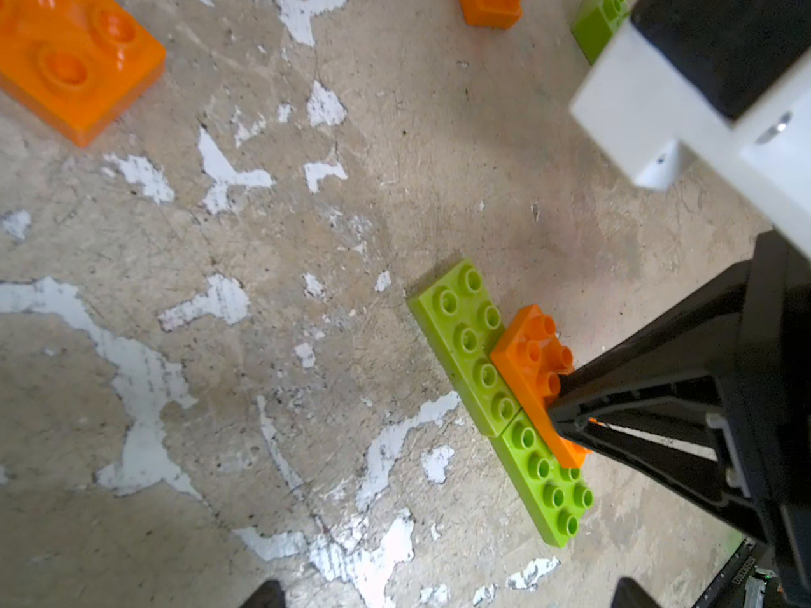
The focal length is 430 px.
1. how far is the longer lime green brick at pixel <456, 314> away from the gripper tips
Distance is 0.100 meters.
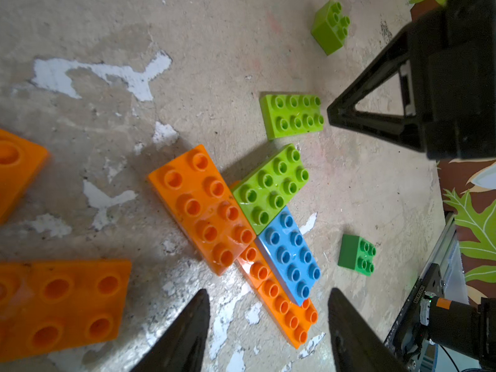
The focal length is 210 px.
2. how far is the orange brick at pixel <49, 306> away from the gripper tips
Distance is 0.088 meters.
